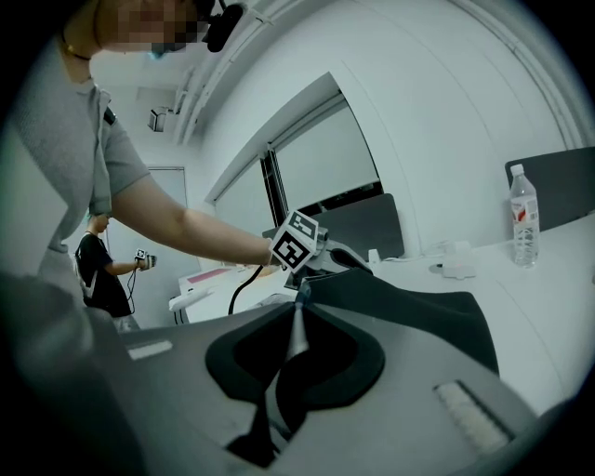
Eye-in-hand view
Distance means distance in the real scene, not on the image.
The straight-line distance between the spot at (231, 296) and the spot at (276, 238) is 500mm.
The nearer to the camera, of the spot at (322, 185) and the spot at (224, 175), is the spot at (322, 185).
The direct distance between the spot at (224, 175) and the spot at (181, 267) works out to 1310mm.
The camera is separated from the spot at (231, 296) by 552mm.
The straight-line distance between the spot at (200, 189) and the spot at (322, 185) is 1924mm.
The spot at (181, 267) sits 1490mm from the camera.
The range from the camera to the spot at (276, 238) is 224mm.
